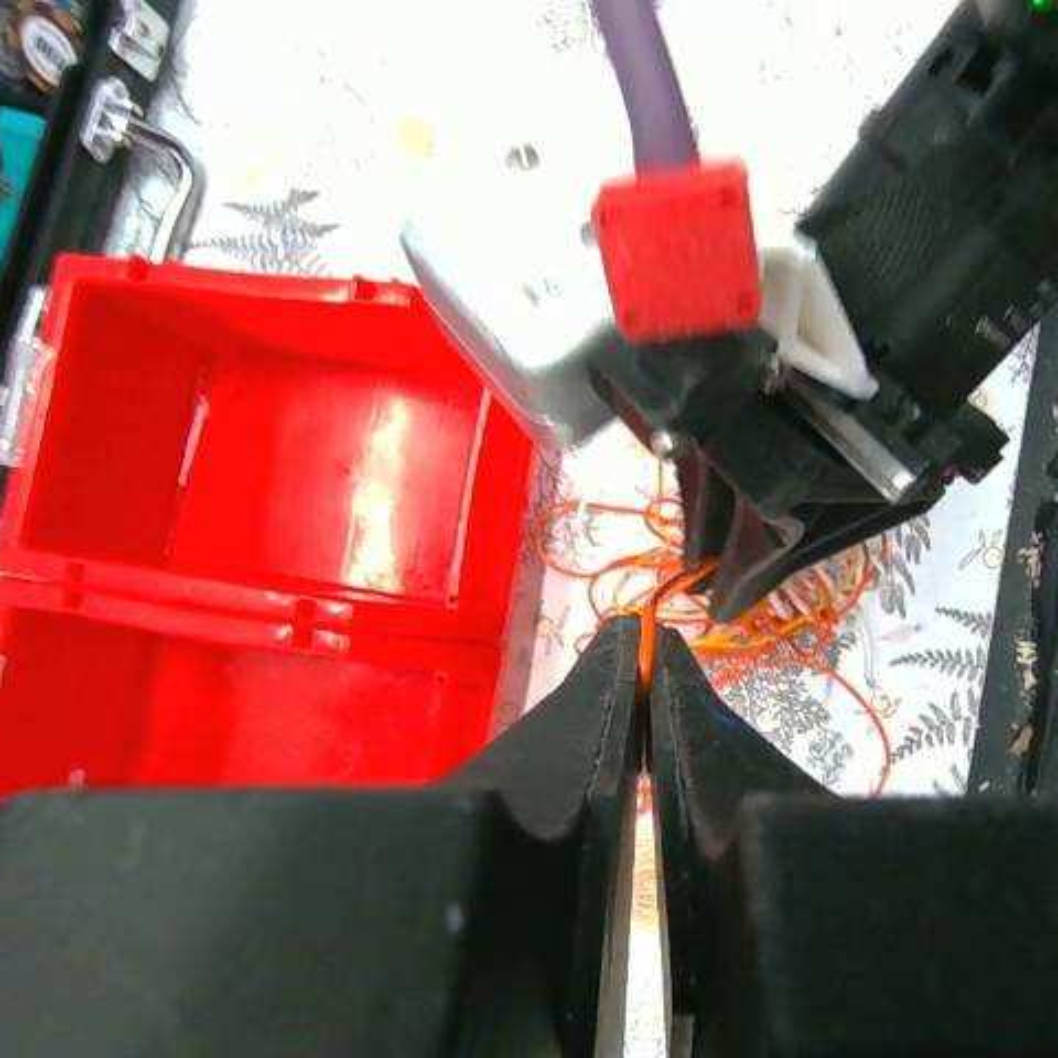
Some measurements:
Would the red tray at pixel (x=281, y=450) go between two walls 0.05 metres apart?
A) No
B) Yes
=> A) No
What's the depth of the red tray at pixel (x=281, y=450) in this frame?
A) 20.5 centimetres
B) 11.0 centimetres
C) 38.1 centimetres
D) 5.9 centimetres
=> C) 38.1 centimetres
